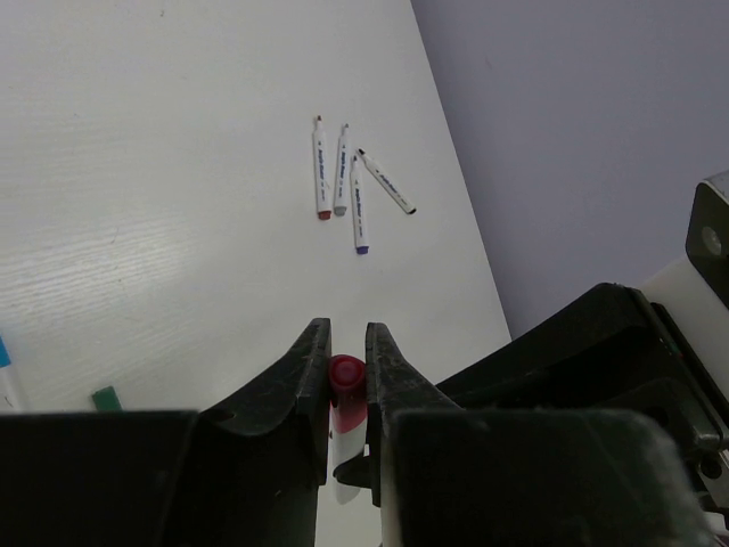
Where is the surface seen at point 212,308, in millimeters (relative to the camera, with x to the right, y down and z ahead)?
(-116, 21, 333)

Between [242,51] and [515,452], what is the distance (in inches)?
17.52

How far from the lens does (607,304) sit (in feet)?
0.527

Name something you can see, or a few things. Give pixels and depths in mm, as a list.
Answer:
- small pink-red plastic pen cap [345, 374]: 129 mm

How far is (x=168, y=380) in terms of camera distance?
0.298m

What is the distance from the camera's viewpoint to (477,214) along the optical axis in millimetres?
763

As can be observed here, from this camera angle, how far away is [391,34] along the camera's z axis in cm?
61.4

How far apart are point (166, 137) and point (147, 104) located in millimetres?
25

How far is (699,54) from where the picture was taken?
0.544 metres

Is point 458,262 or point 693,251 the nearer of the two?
point 693,251

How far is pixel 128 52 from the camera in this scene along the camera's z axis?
315 mm

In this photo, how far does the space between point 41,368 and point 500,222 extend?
2.159ft

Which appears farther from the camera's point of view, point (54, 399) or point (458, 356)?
point (458, 356)

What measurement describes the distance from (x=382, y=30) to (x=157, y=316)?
1.622 ft

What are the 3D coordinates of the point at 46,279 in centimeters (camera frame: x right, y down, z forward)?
(-18.5, 0.0, 25.3)

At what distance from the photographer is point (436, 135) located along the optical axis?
66.8cm

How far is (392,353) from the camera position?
109 millimetres

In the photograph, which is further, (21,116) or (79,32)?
(79,32)
